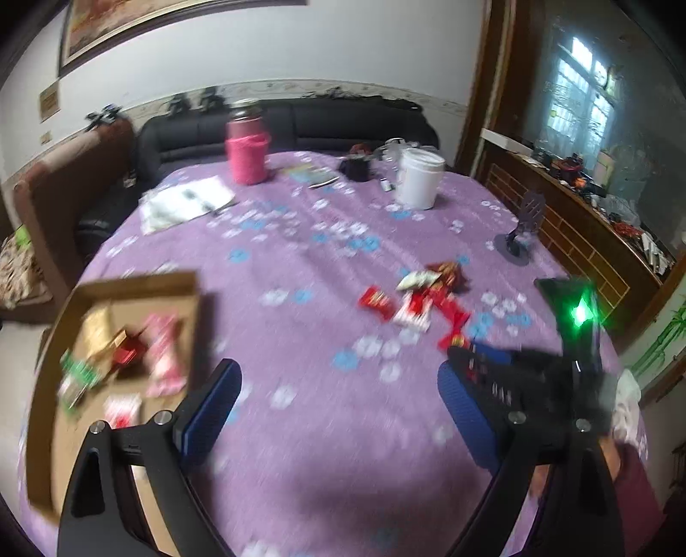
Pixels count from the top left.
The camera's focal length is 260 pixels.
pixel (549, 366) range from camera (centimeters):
17.3
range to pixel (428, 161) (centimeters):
42.4
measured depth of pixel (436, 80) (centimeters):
128.0
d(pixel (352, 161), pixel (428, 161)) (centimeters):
18.2
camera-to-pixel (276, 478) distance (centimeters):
16.2
